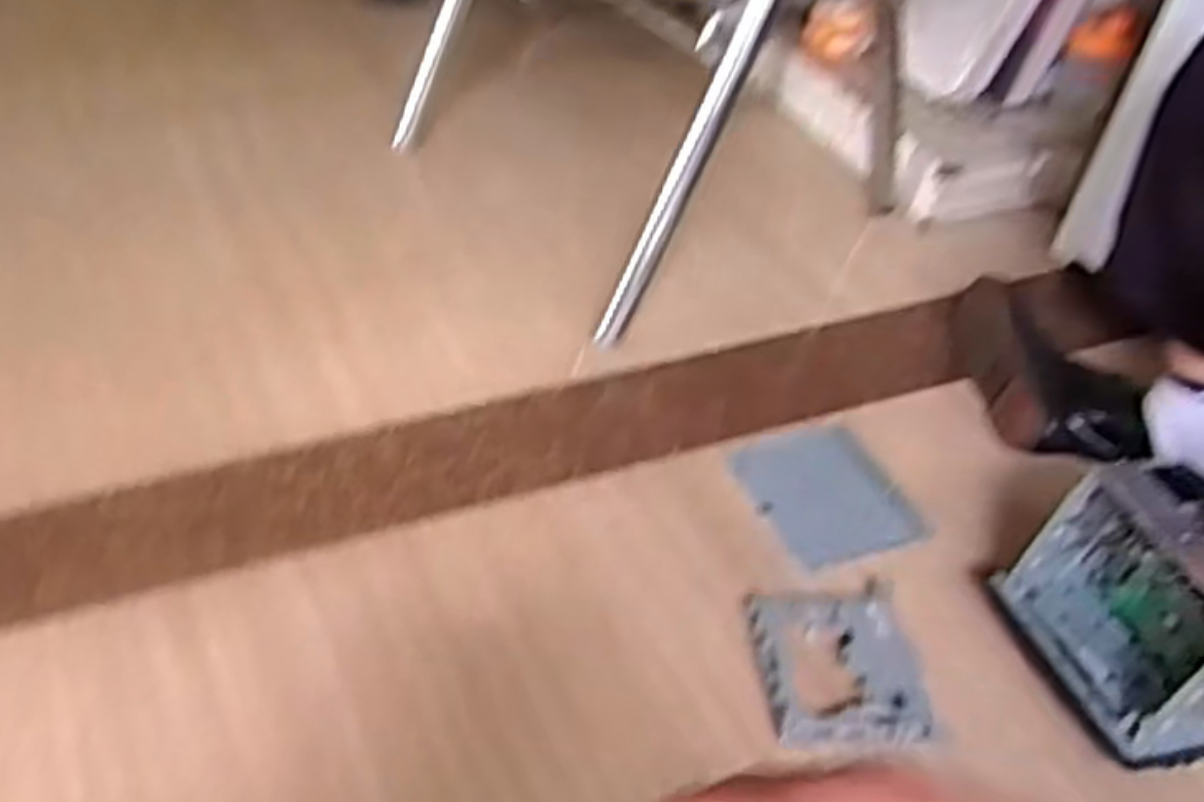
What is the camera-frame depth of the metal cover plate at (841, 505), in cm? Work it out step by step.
Opposite edges: (729, 455), (928, 531)
True size across the view ≈ 22.1 cm
Apparent size = √((928 - 729)² + (531 - 455)²) = 213 px
Focal length ≈ 1120 px
Distance = focal length · true size / apparent size = 1120 · 22.1 / 213 = 116.2 cm
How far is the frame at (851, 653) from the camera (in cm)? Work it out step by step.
Opposite edges: (754, 663), (920, 664)
True size across the view ≈ 14.6 cm
Apparent size = √((920 - 754)² + (664 - 663)²) = 166 px
Distance = focal length · true size / apparent size = 1120 · 14.6 / 166 = 98.5 cm
